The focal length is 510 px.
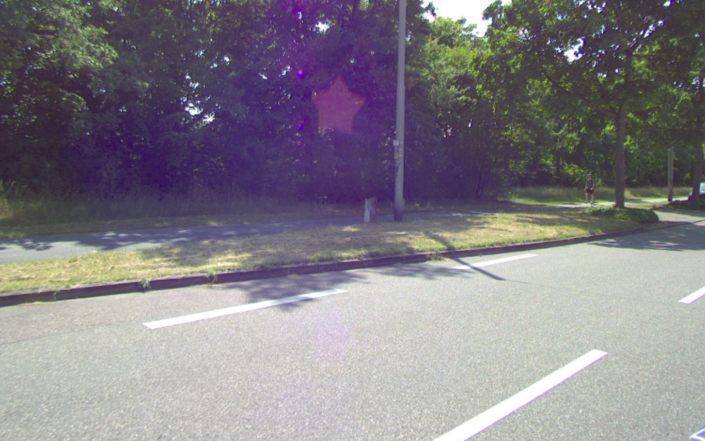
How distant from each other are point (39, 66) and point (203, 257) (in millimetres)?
13596

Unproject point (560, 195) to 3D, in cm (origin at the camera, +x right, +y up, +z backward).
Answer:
(1388, 171, -3627)

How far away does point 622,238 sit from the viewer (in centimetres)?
1553

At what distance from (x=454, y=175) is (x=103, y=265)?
25.3 metres

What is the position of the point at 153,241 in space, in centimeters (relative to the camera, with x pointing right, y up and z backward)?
(-417, -44, -1043)

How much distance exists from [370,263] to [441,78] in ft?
58.1

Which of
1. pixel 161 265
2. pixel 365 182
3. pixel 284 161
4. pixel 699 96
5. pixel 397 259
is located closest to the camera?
pixel 161 265

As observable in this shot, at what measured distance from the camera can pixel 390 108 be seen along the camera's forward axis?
20.9m

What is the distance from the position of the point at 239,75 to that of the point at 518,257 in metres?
12.1

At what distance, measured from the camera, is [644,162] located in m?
67.1

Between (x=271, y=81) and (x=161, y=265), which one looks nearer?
(x=161, y=265)

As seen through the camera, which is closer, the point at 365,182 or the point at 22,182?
the point at 22,182

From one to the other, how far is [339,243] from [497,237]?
170 inches

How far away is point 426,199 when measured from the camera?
27749mm

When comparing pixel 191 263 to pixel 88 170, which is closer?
pixel 191 263

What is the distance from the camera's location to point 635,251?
41.3 ft

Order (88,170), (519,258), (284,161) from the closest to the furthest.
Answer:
(519,258)
(88,170)
(284,161)

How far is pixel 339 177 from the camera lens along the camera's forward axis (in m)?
22.1

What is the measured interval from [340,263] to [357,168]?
44.0ft

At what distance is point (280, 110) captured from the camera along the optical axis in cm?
2010

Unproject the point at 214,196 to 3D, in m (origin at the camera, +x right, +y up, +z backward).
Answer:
(-4.91, 0.79, -17.76)

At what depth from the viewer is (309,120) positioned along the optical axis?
21.6 meters

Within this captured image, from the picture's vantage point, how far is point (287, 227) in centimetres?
1381
